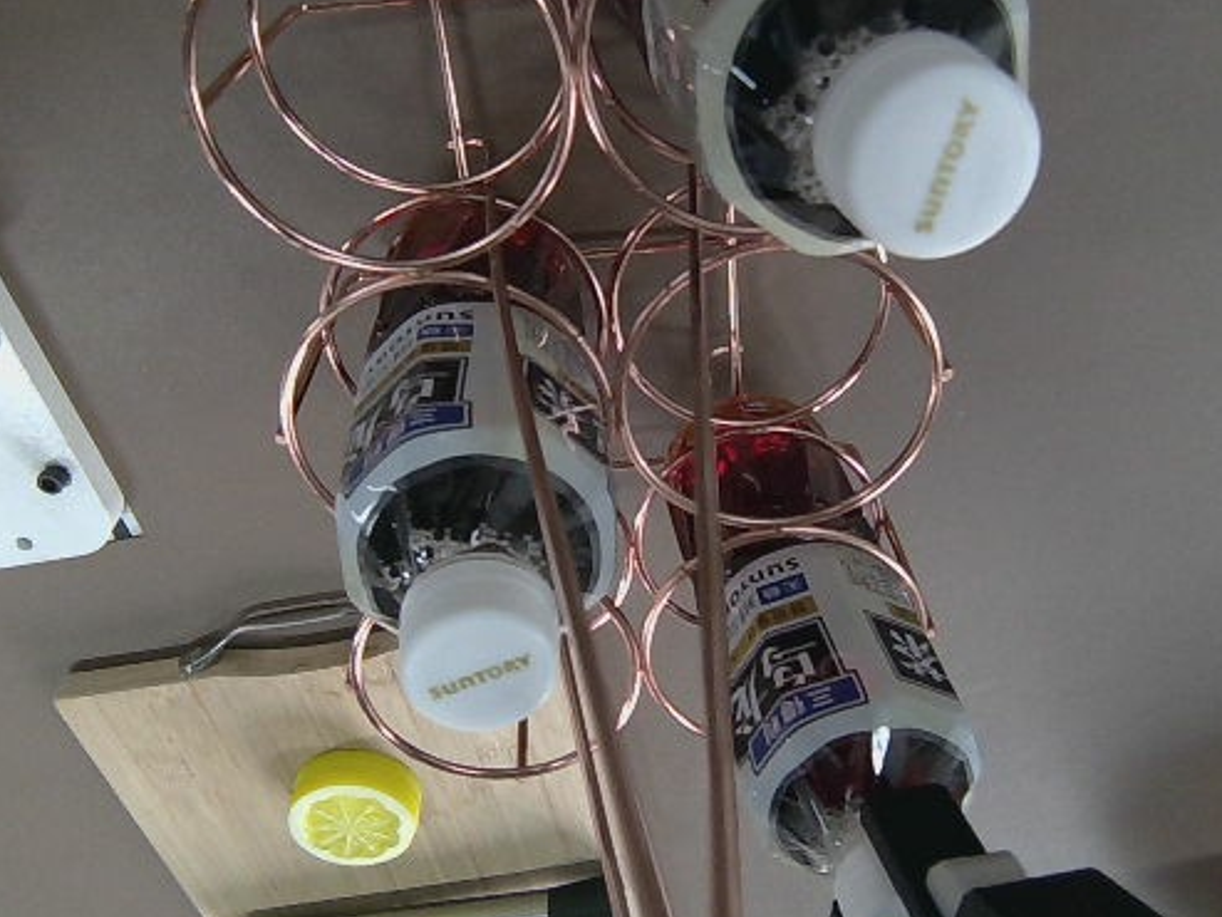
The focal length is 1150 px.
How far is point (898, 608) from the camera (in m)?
0.339
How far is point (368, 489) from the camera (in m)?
0.260
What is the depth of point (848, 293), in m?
0.419
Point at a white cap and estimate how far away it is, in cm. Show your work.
Location: (928, 132)
Endpoints: (842, 70), (1008, 219)
Size in pixels = √((1008 - 842)² + (219 - 70)²) = 223 px
True size ≈ 3.5 cm
Distance = focal length · true size / size in pixels = 1150 · 3.5 / 223 = 18.0 cm
